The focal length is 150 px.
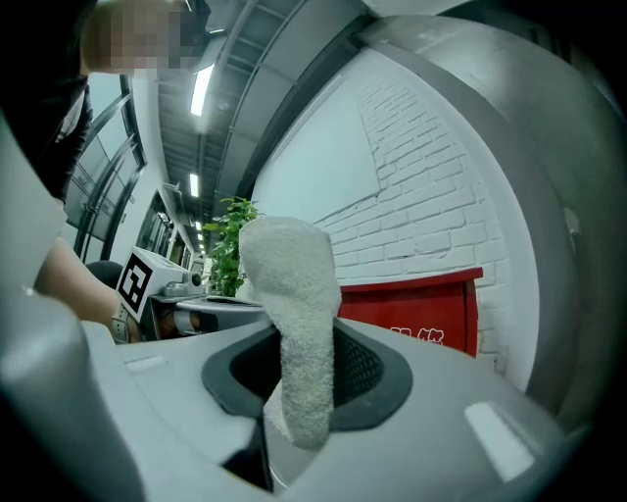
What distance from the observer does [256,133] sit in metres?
2.052

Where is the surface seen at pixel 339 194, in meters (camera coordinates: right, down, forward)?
(0.154, -0.311, 0.846)

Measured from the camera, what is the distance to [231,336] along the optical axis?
64 millimetres

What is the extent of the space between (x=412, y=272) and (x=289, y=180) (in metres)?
1.440

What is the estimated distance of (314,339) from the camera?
3.14 inches

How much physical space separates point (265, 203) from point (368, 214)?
175.9cm

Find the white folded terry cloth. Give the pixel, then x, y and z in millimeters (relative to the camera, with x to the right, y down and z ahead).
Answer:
[293,315], at (-12, 41, 83)

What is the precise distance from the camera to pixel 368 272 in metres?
0.605

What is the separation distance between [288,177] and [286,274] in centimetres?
167.4

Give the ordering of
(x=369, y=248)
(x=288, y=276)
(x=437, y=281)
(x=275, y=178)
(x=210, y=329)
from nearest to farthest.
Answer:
(x=288, y=276) → (x=210, y=329) → (x=437, y=281) → (x=369, y=248) → (x=275, y=178)

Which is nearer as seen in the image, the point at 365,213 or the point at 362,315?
the point at 362,315

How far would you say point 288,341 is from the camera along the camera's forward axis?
79 millimetres

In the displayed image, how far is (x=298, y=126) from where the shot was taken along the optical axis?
1.676 m

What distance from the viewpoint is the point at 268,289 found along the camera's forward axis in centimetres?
8.6

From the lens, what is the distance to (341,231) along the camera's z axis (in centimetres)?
78.0

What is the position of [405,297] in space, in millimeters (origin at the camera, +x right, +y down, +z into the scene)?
(188, 104, 267)

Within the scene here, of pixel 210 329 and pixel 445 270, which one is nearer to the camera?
pixel 210 329

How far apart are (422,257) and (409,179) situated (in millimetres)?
325
